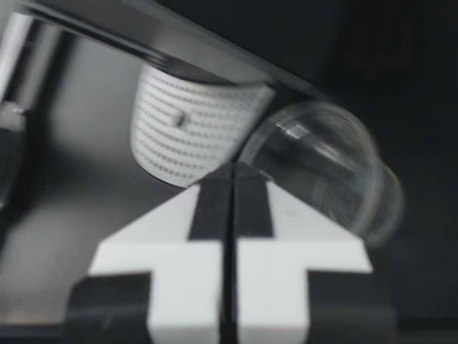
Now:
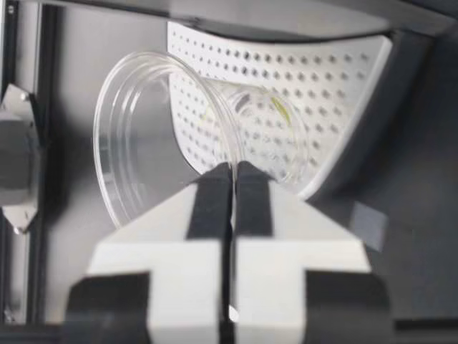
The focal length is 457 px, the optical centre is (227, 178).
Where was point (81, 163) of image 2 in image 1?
[55, 169]
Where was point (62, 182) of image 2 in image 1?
[34, 185]
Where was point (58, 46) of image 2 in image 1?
[58, 77]
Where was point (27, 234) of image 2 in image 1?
out of view
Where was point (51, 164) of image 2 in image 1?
[28, 170]
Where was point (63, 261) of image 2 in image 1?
[17, 252]
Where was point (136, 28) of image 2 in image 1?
[123, 70]
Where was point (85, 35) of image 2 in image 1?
[83, 71]
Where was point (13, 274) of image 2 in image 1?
out of view
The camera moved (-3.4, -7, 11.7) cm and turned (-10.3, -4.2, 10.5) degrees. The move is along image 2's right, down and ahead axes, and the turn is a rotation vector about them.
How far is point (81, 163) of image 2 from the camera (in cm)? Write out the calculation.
Same point in image 1: (55, 169)
Lens distortion: small
Corrected for the turn = (55, 169) rotated by (10.3, 4.2, -10.5) degrees = (84, 116)
Disparity in y = 116 − 163 = -47 px
Pixels from centre = 116 − 178 = -62 px
Depth = (focal length × move down − pixels from centre × move ahead) ÷ disparity = (457 × (-7) − (-62) × 11.7) ÷ (-47) = (-3199 − (-725.4)) ÷ (-47) = -2473.6 ÷ (-47) = 52.6 cm
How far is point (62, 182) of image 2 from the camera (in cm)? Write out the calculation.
Same point in image 1: (34, 185)
Lens distortion: small
Corrected for the turn = (34, 185) rotated by (10.3, 4.2, -10.5) degrees = (68, 135)
Disparity in y = 135 − 182 = -47 px
Pixels from centre = 135 − 178 = -43 px
Depth = (focal length × move down − pixels from centre × move ahead) ÷ disparity = (457 × (-7) − (-43) × 11.7) ÷ (-47) = (-3199 − (-503.1)) ÷ (-47) = -2695.9 ÷ (-47) = 57.4 cm
